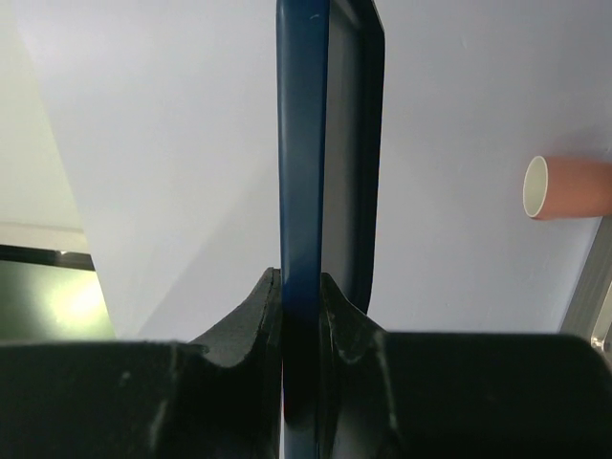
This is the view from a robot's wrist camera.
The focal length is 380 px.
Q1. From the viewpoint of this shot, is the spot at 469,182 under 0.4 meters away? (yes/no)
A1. no

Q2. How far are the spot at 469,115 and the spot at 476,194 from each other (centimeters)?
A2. 12.4 centimeters

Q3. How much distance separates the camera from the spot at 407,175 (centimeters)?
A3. 59.4 centimeters

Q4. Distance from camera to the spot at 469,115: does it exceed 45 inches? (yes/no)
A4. no

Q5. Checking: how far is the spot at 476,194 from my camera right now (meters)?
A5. 0.584 meters

